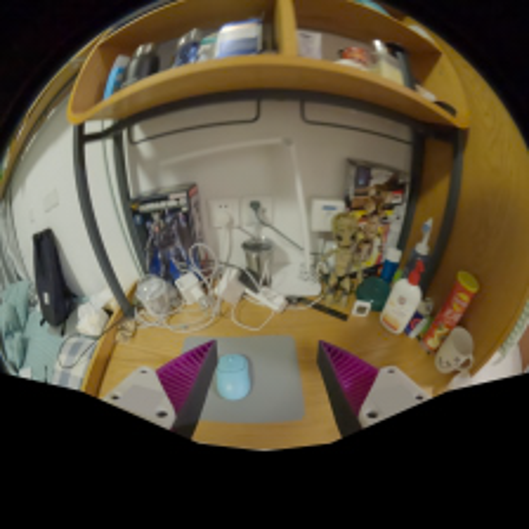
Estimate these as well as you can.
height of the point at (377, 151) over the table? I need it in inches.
About 16in
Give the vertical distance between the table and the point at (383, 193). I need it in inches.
About 11in
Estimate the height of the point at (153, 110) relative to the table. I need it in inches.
About 20in
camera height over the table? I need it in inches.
About 16in
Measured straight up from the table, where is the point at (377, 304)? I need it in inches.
About 1in
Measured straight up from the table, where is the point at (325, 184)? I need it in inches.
About 11in
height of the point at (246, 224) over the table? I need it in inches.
About 7in
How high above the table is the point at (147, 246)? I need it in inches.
About 6in
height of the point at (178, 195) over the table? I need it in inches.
About 12in
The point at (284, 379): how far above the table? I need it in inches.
About 0in
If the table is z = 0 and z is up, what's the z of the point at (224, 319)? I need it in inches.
About 0in
